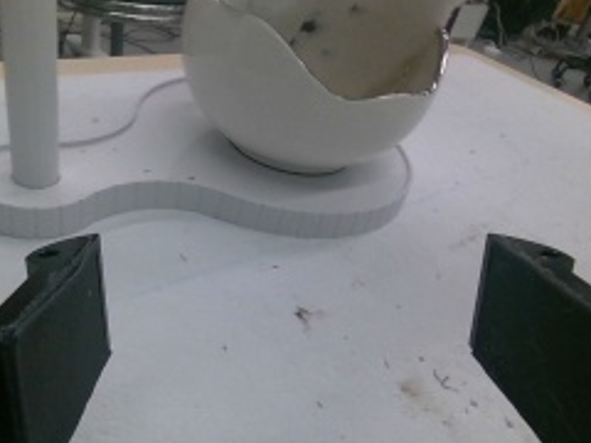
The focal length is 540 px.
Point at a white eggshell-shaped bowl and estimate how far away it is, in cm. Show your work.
Position in the image: (306, 131)
Edges: (182, 52), (423, 115)
Size in the image = sqrt((423 - 182)^2 + (115 - 52)^2) = 249 px
Physical size: about 12.2 cm
Depth = focal length * physical size / size in the image = 540 * 12.2 / 249 = 26.5 cm
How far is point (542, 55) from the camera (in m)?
3.555
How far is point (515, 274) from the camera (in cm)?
9.3
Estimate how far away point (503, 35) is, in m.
3.570
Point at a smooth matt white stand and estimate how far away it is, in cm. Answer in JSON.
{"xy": [30, 203], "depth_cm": 22.6}
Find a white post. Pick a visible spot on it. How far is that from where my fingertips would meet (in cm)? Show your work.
Where the fingertips would meet: pixel (289, 298), depth: about 11.4 cm
White post: pixel (35, 97), depth: about 21.2 cm
Forward = object depth - fingertip depth = 21.2 - 11.4 = 9.8 cm
Right of the fingertips: about -9.3 cm
Down from the fingertips: about -7.4 cm
Total distance = sqrt(forward^2 + right^2 + down^2) = sqrt(9.8^2 + (-9.3)^2 + (-7.4)^2) = 15.4 cm
